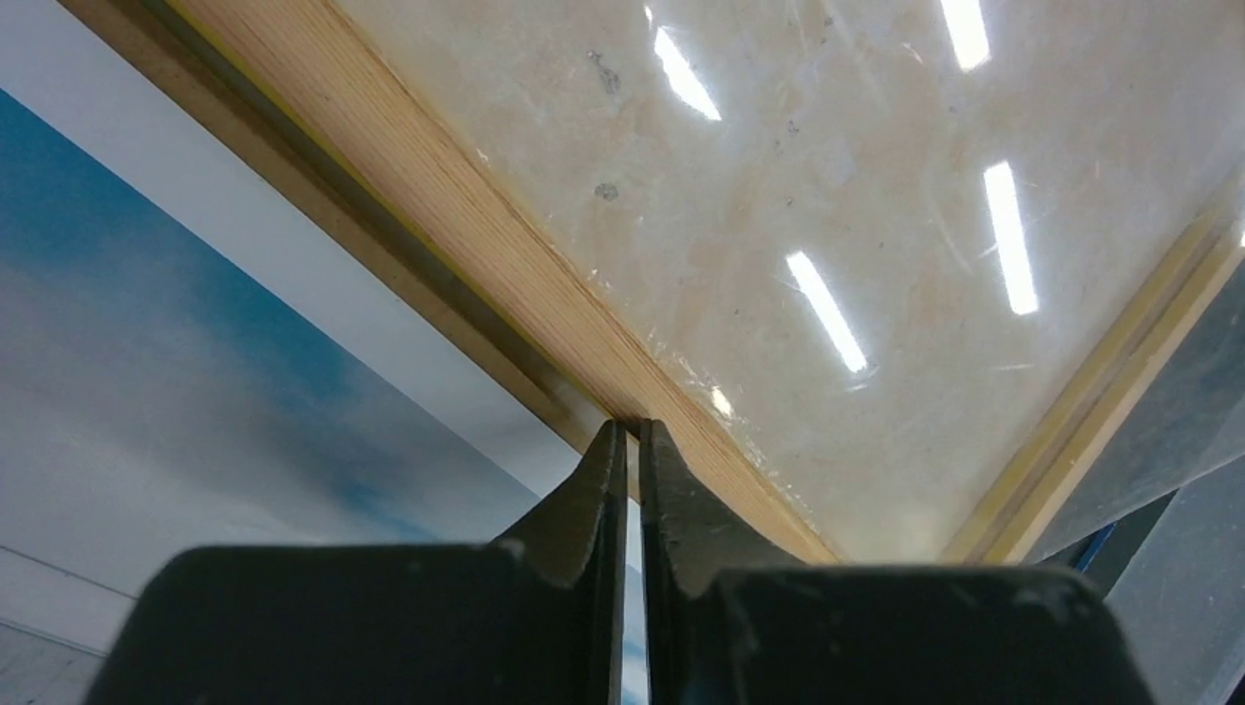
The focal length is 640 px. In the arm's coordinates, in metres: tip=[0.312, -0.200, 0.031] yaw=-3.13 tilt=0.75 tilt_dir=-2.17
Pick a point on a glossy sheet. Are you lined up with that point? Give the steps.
Glossy sheet: at (866, 194)
Going straight down, the gripper lands at: (598, 408)
Error right in the picture ≈ 0.091 m
Error up in the picture ≈ 0.053 m
Picture right, in the arm's axes = (cos(yaw), sin(yaw)) = (cos(-3.13), sin(-3.13)) = (-1.000, -0.012)
Picture up, in the arm's axes = (-sin(yaw), cos(yaw)) = (0.012, -1.000)
Move = error right × picture right + error up × picture up = 0.091 × (-1.000, -0.012) + 0.053 × (0.012, -1.000) = (-0.090, -0.054) m
Target = tip + move = (0.312, -0.200) + (-0.090, -0.054) = (0.222, -0.254) m
Length of the move = √((-0.090)² + (-0.054)²) = 0.105 m
Lined up (within 0.02 m)? 0.105 ≥ 0.02, so no
